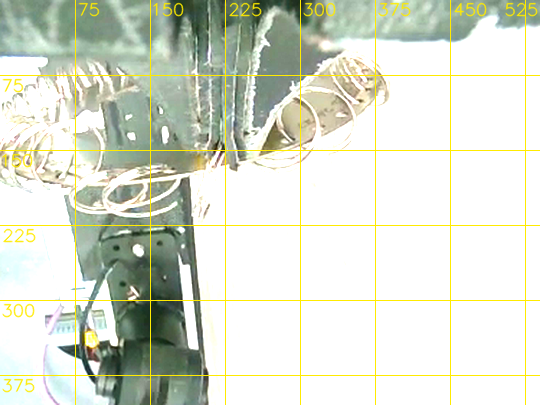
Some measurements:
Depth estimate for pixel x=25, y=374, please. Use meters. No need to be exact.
0.56 metres
